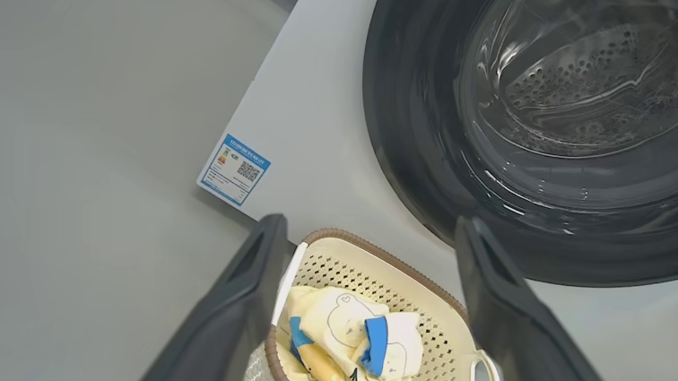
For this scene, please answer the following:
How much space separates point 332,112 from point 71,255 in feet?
1.104

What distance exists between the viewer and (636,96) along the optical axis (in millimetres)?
446

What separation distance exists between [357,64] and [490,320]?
1.311 ft

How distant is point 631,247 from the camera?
18.86 inches

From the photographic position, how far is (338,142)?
52.4cm

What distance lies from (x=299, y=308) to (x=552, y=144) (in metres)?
0.358

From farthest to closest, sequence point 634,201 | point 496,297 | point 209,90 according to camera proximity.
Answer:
point 209,90, point 634,201, point 496,297

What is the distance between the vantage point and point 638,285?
49.8cm

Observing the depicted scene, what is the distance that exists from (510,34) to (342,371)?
0.413m

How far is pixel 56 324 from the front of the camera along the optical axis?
1.563 ft

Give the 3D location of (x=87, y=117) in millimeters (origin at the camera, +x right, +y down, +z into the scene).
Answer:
(-354, -103, 636)

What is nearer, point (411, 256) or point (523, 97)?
point (523, 97)

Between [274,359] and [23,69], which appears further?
[23,69]

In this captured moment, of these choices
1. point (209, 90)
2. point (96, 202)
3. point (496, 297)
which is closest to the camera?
point (496, 297)

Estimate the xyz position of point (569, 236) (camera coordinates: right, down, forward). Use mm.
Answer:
(265, 53, 497)

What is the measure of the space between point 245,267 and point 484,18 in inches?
15.14

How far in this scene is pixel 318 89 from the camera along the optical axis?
48.5 centimetres

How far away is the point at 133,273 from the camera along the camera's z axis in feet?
1.790

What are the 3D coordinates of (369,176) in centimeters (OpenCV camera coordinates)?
(3.7, -1.7, 54.4)

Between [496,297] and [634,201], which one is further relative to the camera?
[634,201]

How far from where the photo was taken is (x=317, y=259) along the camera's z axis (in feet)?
1.893

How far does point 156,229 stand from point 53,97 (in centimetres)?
24.2

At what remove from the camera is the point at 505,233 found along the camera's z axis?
50.5 cm
